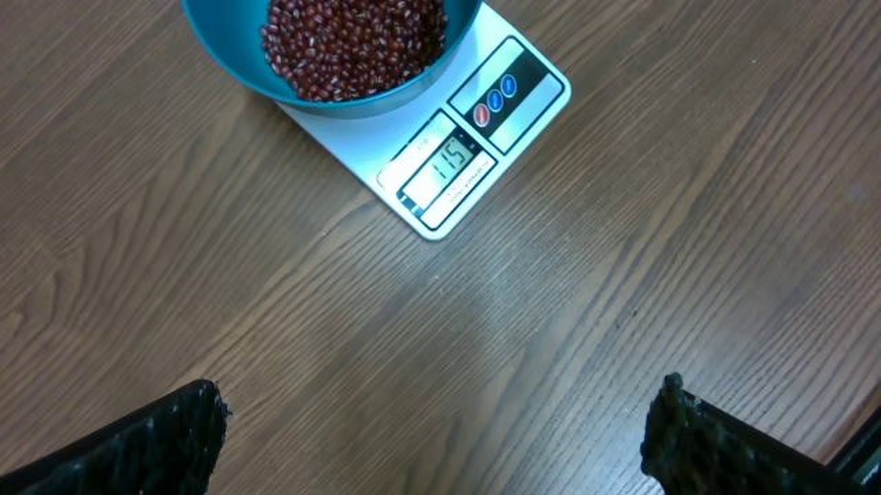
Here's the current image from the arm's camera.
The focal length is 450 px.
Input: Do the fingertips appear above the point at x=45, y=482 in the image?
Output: yes
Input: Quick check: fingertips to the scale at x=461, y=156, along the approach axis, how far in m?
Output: 0.238 m
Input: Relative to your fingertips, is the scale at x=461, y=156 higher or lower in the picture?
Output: higher
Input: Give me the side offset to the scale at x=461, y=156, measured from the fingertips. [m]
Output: right by 0.014 m
